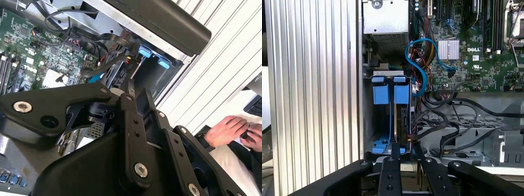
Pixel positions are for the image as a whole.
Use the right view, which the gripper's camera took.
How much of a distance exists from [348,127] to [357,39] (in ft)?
0.796

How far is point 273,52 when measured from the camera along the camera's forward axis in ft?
1.344

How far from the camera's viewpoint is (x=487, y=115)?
0.360 meters

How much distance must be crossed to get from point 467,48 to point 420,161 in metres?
0.320

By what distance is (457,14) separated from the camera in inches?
13.62

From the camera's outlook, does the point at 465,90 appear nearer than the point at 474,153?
No

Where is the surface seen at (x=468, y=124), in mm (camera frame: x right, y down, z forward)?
(147, 48, 312)

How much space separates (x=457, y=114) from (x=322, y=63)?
0.346 m

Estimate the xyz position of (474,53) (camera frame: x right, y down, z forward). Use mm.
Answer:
(177, -103, 350)

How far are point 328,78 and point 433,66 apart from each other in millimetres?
253

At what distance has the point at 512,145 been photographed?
278 millimetres

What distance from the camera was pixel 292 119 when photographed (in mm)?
413

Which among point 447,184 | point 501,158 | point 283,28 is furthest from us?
point 283,28

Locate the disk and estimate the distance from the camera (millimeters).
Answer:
(402,110), 239 millimeters

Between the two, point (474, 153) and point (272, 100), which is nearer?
point (474, 153)

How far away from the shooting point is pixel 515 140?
277mm

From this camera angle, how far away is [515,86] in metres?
0.346

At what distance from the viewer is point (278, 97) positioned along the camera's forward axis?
0.414 metres
